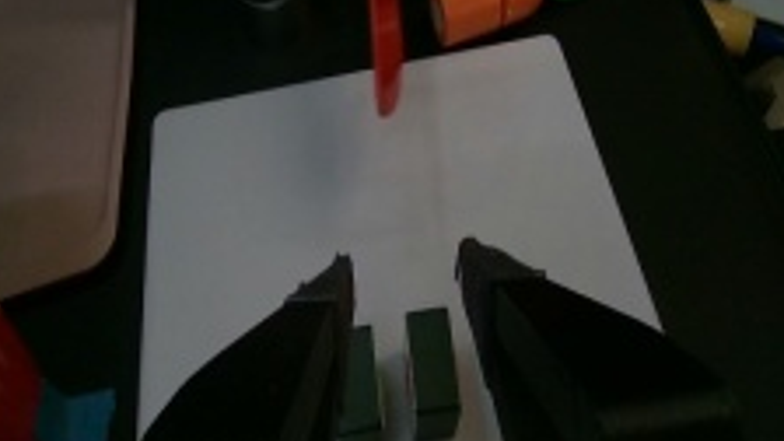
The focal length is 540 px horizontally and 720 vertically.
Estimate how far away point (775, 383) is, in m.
0.263
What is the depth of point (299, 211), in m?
0.309
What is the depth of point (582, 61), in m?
0.352
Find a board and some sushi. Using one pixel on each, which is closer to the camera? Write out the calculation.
Board: at (477, 155), depth: about 32.1 cm
Sushi: at (435, 365), depth: about 23.4 cm
Depths: 23.4 < 32.1
Closer to the camera: sushi
